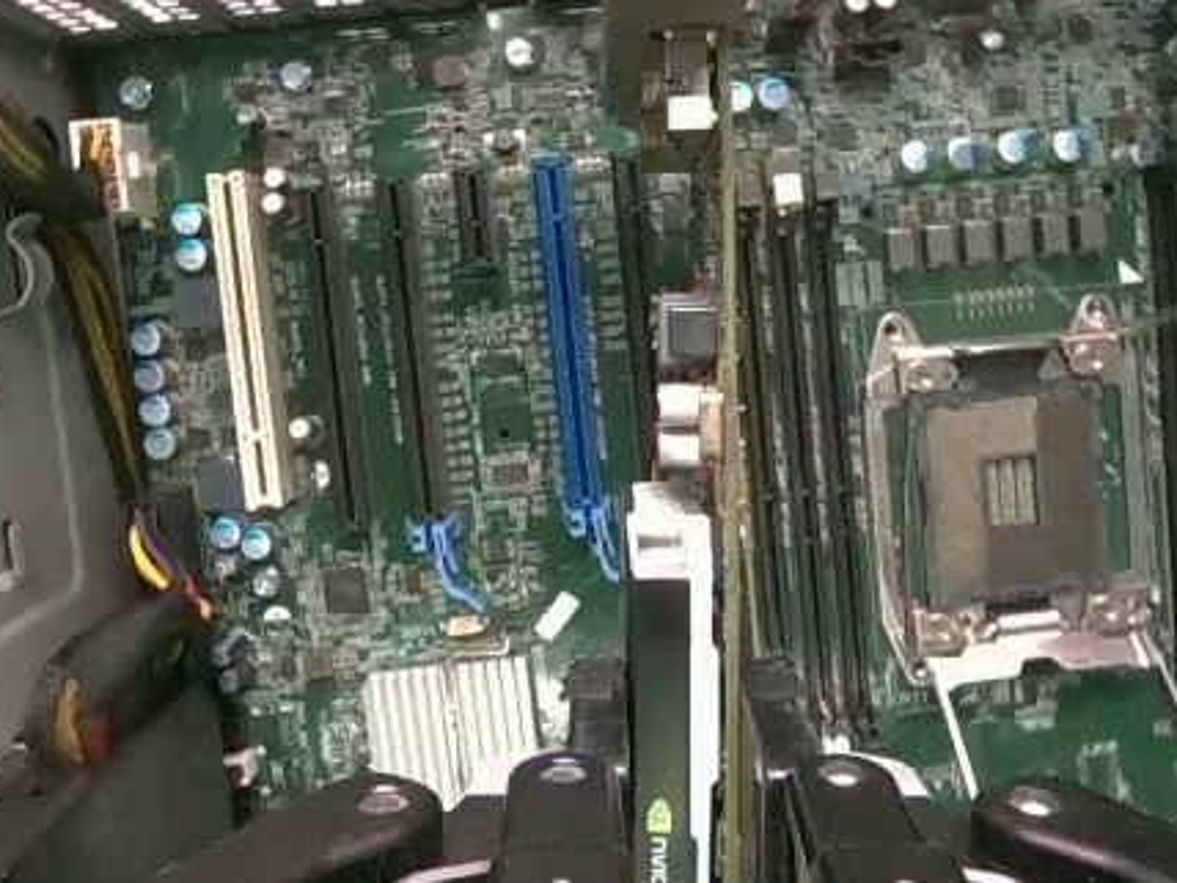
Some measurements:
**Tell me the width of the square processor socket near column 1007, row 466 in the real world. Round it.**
5 centimeters

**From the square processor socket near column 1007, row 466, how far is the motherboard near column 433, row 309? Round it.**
16 centimeters

